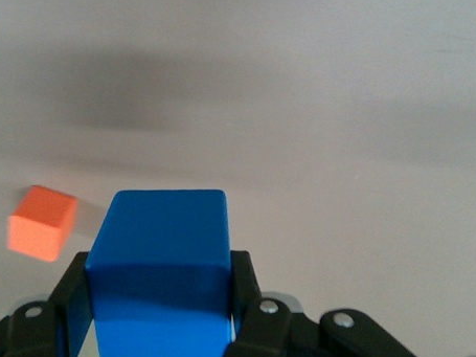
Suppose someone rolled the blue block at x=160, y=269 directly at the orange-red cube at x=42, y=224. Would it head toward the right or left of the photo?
left
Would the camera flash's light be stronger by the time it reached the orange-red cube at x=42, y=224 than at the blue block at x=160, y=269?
no
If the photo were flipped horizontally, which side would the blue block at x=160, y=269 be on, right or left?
right
